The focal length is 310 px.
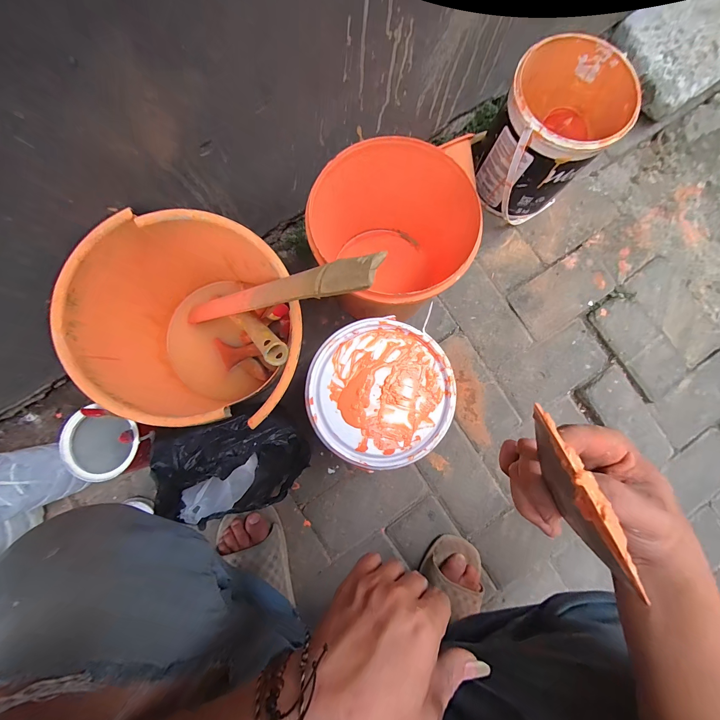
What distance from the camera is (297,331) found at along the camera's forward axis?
0.341 m

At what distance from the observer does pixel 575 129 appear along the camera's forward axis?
1.597 ft

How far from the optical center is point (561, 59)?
49.5cm

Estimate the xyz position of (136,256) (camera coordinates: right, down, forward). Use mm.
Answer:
(-272, -126, 379)

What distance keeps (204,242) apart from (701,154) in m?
1.060

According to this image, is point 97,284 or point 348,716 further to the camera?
point 97,284

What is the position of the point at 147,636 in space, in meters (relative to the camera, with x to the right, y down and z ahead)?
(-0.149, 0.194, 0.217)

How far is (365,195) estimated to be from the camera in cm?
47.8

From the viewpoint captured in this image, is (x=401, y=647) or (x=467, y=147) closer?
(x=401, y=647)

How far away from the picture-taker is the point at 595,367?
58.4 cm

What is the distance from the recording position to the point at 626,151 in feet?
2.170

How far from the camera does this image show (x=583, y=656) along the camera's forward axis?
0.282m

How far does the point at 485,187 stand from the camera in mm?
584

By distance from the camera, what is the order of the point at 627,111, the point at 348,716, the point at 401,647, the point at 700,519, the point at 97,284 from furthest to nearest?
1. the point at 700,519
2. the point at 627,111
3. the point at 97,284
4. the point at 401,647
5. the point at 348,716

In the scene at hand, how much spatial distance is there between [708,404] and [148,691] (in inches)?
35.52

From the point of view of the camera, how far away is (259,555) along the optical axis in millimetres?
482

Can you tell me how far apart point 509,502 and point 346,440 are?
1.239ft

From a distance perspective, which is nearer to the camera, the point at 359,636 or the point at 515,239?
the point at 359,636

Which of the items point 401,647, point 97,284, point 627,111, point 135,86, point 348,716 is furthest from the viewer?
point 627,111

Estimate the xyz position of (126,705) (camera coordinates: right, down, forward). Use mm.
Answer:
(-154, 227, 204)

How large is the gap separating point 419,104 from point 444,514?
673 mm

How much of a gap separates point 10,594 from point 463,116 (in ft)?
2.743

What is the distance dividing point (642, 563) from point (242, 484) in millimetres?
441
